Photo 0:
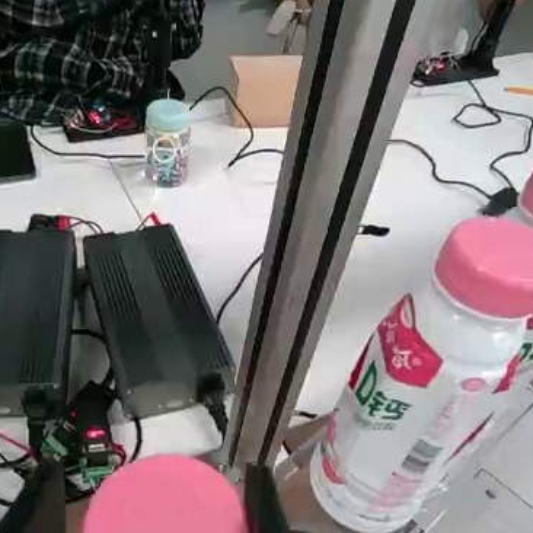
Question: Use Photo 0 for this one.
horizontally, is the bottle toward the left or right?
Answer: right

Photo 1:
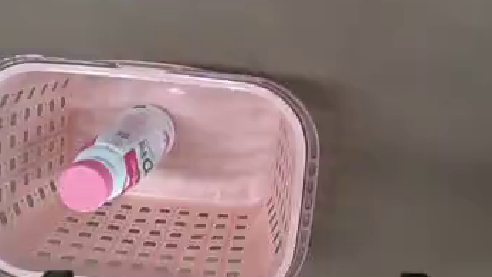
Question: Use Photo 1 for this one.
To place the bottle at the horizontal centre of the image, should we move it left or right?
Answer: right

